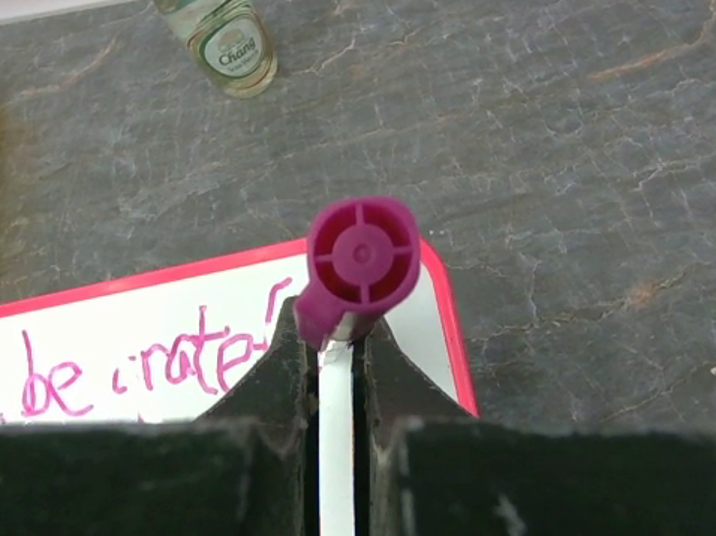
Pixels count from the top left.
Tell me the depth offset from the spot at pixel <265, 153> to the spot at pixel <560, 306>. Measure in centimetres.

Roughly -12.0 centimetres.

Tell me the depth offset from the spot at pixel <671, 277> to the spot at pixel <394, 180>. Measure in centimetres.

Roughly 8.5 centimetres.

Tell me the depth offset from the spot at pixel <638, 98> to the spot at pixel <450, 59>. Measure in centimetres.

Roughly 6.3 centimetres.

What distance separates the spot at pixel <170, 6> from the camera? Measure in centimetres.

Roughly 42.4 centimetres.

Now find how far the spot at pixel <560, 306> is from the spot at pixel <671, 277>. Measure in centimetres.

Roughly 6.5 centimetres.

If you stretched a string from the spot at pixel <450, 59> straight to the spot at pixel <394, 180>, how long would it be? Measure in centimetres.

Roughly 11.7 centimetres.

